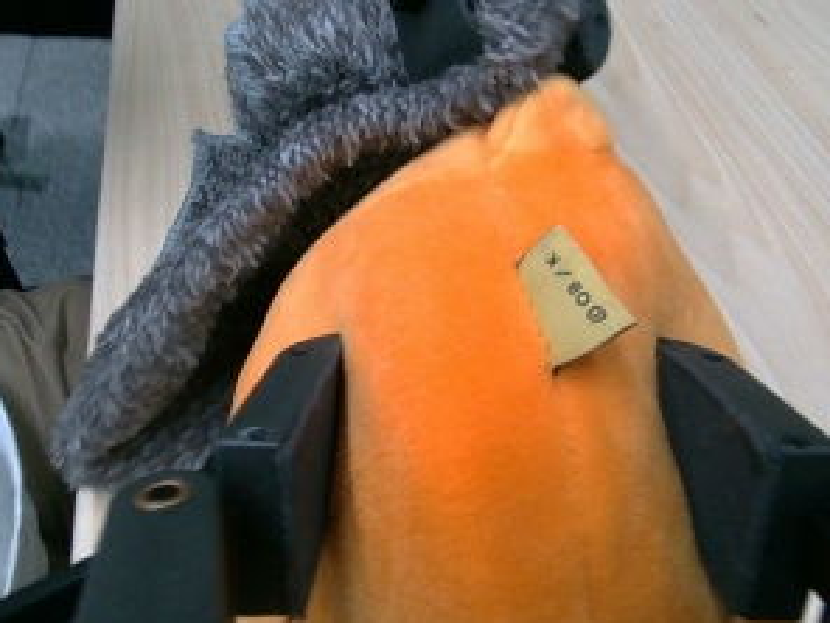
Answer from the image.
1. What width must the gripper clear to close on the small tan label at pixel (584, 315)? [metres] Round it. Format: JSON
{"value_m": 0.01}
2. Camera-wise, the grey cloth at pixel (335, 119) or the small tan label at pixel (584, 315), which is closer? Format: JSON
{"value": "small tan label"}
